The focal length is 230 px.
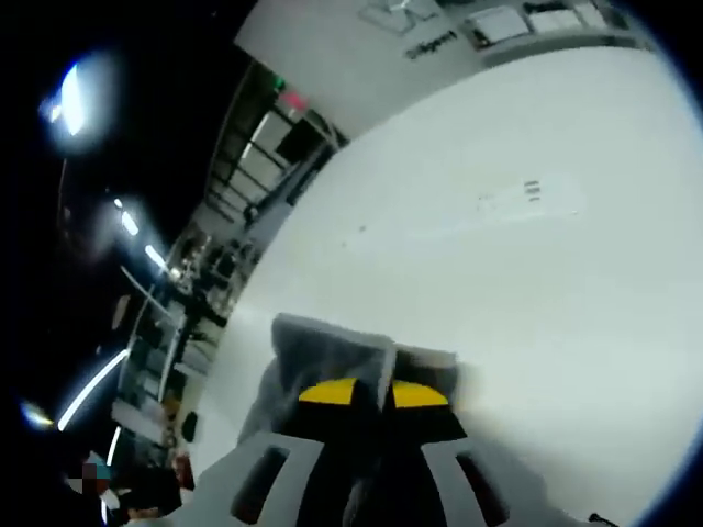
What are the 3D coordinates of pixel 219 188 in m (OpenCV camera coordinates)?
(-3.440, -2.005, 4.346)

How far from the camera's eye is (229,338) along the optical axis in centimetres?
49.1

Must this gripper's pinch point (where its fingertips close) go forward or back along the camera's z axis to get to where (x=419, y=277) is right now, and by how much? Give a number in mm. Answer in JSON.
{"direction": "forward", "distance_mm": 55}

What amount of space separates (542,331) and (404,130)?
0.52m

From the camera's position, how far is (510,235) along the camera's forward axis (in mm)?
141

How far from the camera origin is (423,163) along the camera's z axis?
29.4cm

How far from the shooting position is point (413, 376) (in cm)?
12.5

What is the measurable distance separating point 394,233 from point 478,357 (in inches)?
6.31

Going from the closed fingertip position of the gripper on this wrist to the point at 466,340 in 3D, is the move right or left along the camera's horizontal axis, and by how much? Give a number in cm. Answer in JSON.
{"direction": "right", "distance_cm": 4.7}

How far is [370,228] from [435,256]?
122 millimetres

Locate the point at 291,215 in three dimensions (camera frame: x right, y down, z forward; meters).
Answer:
(-0.249, -0.194, 0.723)

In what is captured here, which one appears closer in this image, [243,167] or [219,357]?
[219,357]

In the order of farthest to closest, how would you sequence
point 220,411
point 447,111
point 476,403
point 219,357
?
point 219,357 → point 447,111 → point 220,411 → point 476,403

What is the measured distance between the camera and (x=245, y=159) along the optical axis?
3.70 metres

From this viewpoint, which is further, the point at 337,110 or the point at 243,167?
the point at 243,167

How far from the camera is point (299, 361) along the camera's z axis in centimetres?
15.8

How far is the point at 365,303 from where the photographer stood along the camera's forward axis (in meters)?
0.21

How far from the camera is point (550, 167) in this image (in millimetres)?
137

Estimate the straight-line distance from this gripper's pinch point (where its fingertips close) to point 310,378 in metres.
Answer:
0.06

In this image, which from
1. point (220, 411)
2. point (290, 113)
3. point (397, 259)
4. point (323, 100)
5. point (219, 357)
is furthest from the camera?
point (290, 113)

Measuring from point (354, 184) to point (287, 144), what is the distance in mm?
3112

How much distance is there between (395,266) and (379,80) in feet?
8.05

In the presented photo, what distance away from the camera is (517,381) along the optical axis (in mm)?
91

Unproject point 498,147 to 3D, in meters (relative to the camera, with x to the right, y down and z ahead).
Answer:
(0.144, -0.140, 0.199)

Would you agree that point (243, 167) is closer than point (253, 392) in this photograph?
No

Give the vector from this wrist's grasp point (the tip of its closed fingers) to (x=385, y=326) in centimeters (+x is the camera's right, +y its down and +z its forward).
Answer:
(0.3, -1.5, 5.0)

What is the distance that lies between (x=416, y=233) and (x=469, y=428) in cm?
17.2
